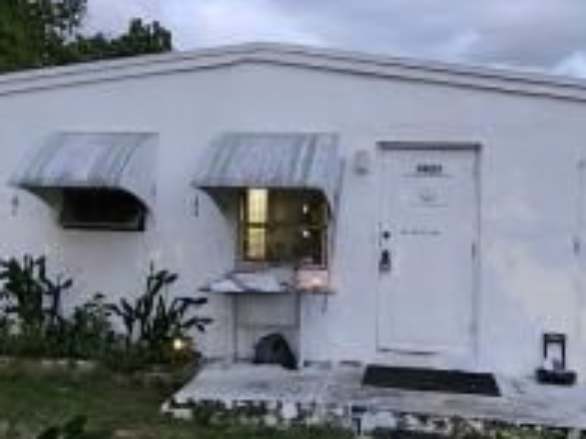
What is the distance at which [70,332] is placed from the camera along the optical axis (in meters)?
8.51

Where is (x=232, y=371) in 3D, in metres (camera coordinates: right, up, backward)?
(-0.54, -1.34, -7.96)

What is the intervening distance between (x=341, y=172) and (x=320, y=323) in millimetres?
1420

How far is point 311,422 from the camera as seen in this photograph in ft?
21.9

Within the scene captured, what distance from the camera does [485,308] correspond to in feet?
27.0

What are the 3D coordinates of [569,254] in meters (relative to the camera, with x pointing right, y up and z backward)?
(2.43, -0.30, -8.09)

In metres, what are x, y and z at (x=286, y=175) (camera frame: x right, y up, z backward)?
(-0.06, 0.38, -7.82)

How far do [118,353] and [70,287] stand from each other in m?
1.03

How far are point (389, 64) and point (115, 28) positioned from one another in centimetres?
2526

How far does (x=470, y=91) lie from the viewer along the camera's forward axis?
824cm

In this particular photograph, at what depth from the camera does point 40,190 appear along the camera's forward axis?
8525 millimetres

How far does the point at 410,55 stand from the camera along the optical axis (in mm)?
8252

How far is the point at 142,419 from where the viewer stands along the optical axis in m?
6.73

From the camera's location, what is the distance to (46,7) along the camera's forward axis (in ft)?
97.3

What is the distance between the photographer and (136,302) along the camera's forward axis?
28.8 ft
